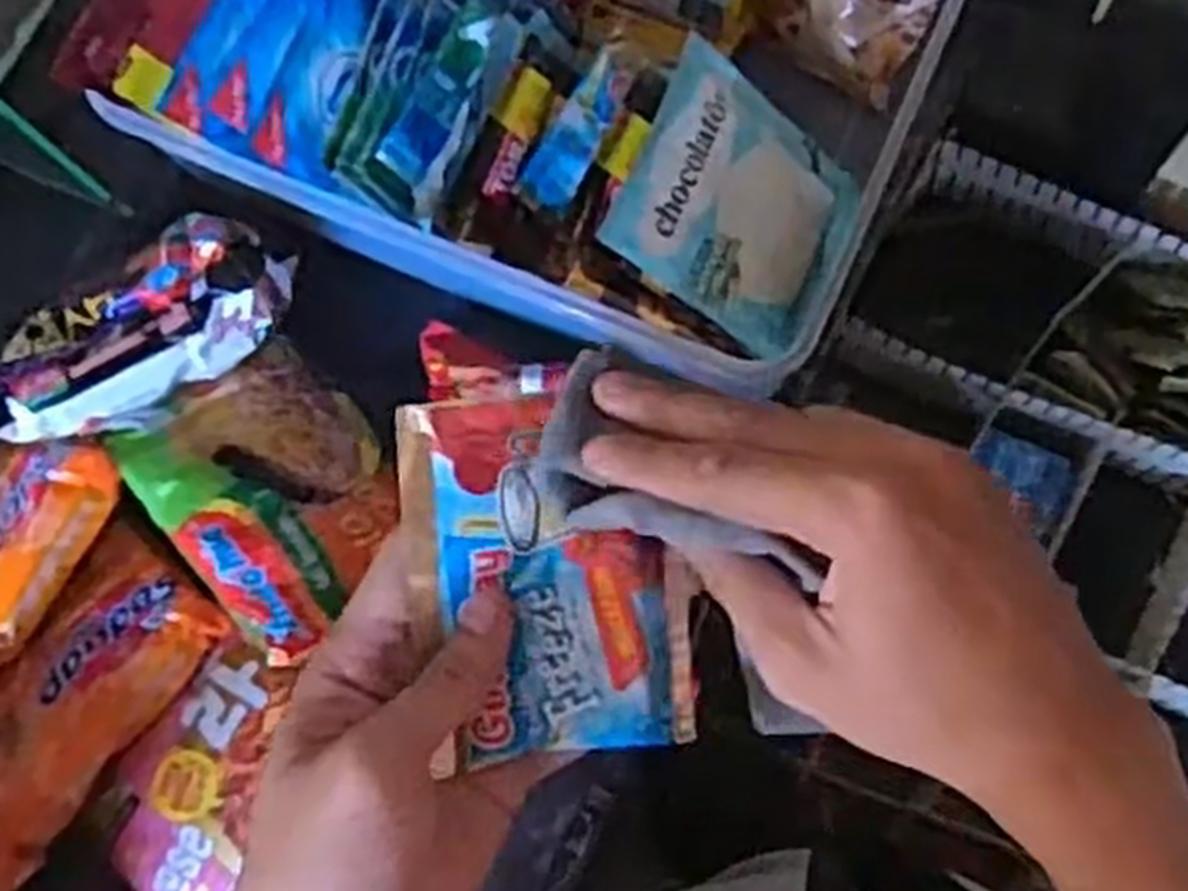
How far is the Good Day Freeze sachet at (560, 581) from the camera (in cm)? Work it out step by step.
Opposite edges: (545, 391), (545, 755)
Actual span: about 11.3 cm
Span in pixels = 755 - 391 = 364 px
Focal length: about 1270 px
Depth = focal length * actual span / span in pixels = 1270 * 11.3 / 364 = 39.4 cm
